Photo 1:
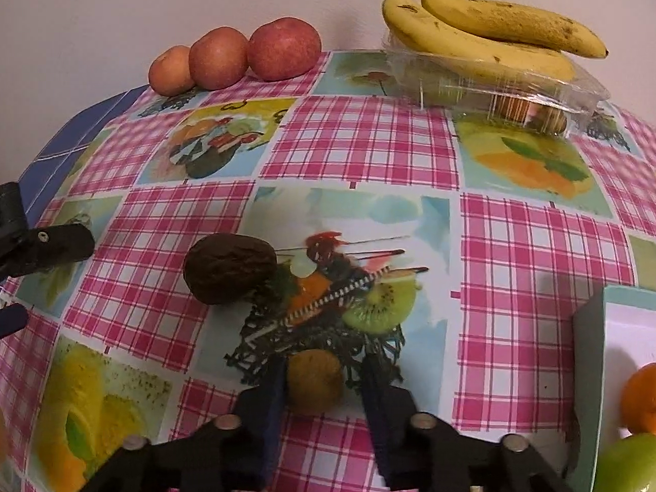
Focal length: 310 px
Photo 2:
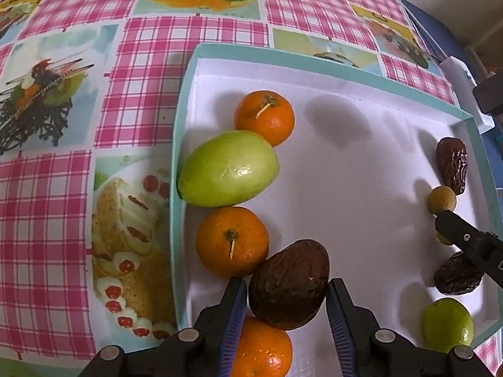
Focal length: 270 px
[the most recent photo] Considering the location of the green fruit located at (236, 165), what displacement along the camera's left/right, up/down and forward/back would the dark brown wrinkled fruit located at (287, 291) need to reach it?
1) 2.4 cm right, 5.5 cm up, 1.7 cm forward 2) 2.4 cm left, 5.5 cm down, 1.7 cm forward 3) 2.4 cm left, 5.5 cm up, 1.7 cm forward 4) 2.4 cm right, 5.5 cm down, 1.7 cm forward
3
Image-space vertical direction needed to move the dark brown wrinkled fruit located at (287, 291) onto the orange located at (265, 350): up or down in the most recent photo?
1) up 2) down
2
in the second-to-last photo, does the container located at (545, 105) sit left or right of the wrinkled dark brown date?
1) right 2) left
1
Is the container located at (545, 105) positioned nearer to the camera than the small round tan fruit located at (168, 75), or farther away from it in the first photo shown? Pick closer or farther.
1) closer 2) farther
1
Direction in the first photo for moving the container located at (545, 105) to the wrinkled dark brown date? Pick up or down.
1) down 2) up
1
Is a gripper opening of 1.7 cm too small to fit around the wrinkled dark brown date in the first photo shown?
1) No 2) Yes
2
